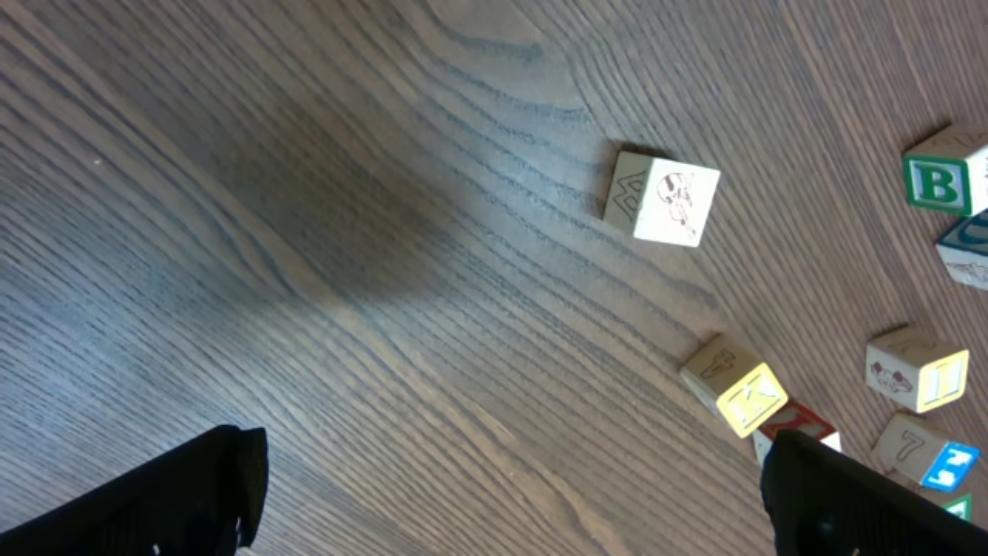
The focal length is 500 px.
Starting from the middle of the photo, should the arm slide left or right to touch the yellow-faced cube at column 729, row 377?
right
If the robot's rightward approach in the camera view was meant to end in line with the yellow-faced cube at column 729, row 377, which error did it make, overshot or stopped short?
stopped short
